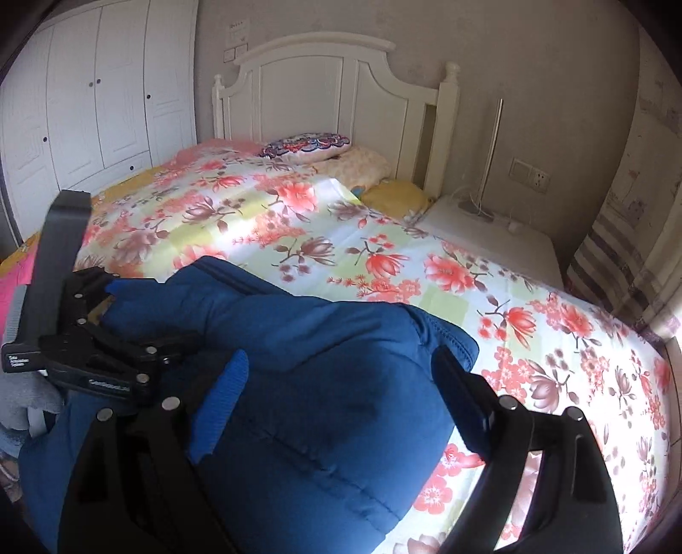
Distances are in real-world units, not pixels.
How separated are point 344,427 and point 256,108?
165.4 centimetres

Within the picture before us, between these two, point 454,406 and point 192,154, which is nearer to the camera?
point 454,406

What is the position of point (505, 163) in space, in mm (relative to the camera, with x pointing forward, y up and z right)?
(798, 453, 643)

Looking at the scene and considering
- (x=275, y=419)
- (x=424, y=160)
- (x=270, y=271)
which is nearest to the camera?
(x=275, y=419)

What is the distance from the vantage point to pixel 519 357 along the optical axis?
0.24 meters

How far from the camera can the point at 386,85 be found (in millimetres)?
852

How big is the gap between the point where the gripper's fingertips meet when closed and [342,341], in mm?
32

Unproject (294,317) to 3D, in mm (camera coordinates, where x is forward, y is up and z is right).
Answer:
(176, -26, -31)

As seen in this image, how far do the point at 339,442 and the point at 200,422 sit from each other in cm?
6.6

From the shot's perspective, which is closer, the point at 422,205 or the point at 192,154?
the point at 422,205

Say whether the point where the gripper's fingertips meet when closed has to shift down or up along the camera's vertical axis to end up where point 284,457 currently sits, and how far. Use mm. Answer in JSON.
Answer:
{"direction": "down", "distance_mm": 43}

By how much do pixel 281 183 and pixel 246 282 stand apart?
0.29 m

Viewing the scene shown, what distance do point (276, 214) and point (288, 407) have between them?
34.3 cm

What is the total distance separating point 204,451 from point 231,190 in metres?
0.43

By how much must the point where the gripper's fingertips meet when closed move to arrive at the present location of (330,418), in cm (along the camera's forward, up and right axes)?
(-1.4, -3.1, -0.6)

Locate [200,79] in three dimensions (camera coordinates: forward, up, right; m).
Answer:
(1.367, 1.570, -1.090)

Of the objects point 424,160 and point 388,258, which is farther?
point 424,160

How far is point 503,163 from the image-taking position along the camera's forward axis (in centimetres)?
80.1

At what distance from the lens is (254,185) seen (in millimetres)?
428

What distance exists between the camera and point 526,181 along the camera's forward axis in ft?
2.56

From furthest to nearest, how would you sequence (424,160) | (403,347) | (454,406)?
1. (424,160)
2. (403,347)
3. (454,406)

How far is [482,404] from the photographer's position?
0.07 metres

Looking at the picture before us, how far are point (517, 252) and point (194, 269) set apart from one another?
84.5 centimetres

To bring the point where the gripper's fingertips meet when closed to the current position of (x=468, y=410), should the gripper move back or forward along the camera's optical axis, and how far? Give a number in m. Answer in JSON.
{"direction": "back", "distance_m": 0.056}

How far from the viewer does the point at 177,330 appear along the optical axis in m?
0.17

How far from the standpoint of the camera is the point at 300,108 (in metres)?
1.12

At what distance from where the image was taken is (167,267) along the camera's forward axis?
0.955 ft
